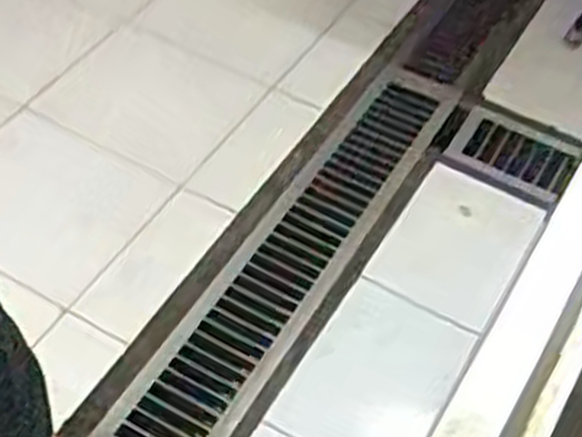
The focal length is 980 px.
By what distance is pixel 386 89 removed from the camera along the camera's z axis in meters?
2.039

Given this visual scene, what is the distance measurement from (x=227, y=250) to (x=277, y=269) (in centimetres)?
11.0

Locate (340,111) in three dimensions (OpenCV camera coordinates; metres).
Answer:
(0.092, -0.212, 2.016)

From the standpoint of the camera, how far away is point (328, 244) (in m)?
2.028

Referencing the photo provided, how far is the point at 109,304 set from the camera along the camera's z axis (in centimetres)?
173.4

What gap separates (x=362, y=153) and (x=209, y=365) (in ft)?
1.922

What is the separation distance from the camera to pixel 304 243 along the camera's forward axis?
6.595ft

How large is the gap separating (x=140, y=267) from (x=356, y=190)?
1.762 feet

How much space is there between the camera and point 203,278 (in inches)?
76.29

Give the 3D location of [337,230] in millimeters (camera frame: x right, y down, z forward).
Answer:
(90, 27, 2051)

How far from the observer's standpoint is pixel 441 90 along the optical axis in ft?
7.490

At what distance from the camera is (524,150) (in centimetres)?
234.1

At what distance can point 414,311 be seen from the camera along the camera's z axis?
187.8 cm

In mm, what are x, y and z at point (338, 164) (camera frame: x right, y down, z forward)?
(92, -107, 2060)

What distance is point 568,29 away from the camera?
2603 millimetres
